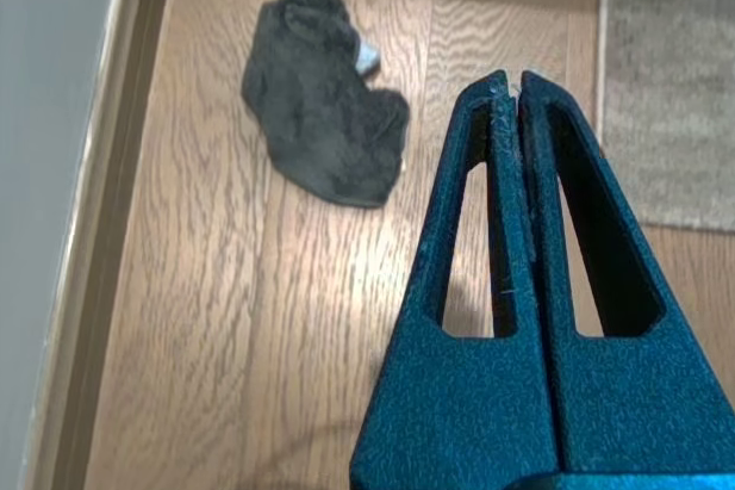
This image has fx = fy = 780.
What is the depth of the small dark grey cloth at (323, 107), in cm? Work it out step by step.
True span: about 19.1 cm
Endpoints: (261, 8), (383, 202)
Span in the image = sqrt((383 - 261)^2 + (202 - 8)^2) = 229 px
Depth = focal length * true span / span in the image = 780 * 19.1 / 229 = 65.1 cm
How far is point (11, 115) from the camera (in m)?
0.489
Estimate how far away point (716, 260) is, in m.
0.687
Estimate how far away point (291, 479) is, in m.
0.633
